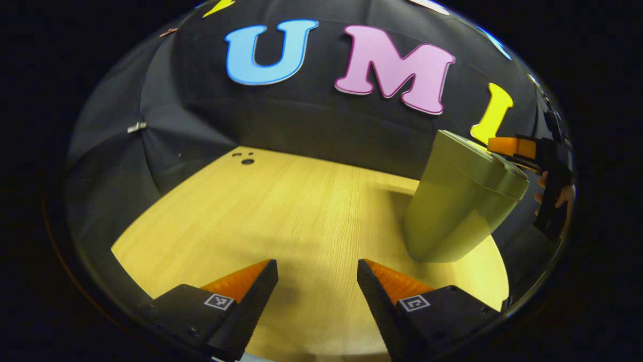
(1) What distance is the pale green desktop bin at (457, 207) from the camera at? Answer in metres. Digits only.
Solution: 0.217
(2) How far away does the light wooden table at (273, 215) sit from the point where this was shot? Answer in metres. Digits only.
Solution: 0.406
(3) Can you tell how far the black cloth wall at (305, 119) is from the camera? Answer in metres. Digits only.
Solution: 0.555
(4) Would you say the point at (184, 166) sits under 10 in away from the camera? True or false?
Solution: False
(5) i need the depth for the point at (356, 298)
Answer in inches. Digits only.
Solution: 9.1
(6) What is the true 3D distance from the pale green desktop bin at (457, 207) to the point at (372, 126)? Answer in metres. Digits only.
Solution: 0.406
